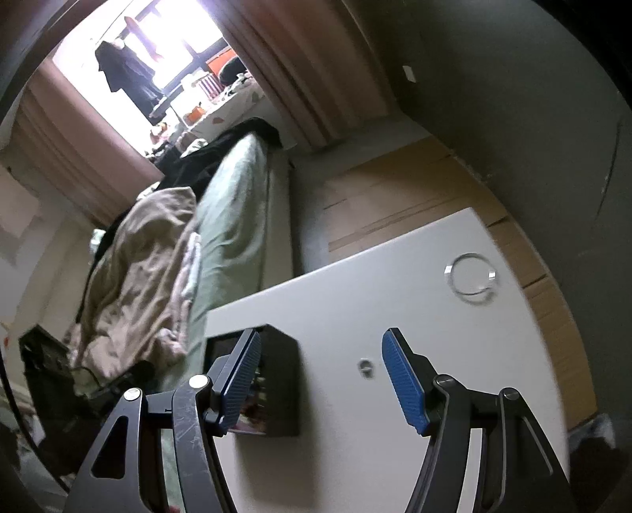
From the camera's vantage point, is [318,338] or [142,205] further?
[142,205]

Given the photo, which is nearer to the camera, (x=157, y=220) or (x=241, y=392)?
(x=241, y=392)

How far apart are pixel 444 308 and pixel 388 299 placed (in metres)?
0.060

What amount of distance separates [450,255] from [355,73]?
1339 millimetres

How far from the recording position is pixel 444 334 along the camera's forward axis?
0.195 metres

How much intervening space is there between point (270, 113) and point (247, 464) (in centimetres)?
158.6

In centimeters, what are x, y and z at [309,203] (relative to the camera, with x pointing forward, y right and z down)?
(117.1, -4.6, -33.9)

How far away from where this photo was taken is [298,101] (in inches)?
43.42

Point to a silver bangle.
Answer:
[470, 279]

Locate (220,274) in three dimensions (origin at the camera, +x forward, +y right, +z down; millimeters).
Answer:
(481, -205, 6)

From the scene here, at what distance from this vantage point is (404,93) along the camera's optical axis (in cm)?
100.5

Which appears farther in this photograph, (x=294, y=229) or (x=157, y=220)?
(x=294, y=229)

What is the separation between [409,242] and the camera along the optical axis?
26.5 centimetres

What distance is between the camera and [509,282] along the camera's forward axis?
17.9 centimetres

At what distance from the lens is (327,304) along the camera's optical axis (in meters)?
0.279

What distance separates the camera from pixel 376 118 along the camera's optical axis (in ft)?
4.249

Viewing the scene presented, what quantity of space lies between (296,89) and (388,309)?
1.347 meters

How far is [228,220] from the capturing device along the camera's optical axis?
589mm
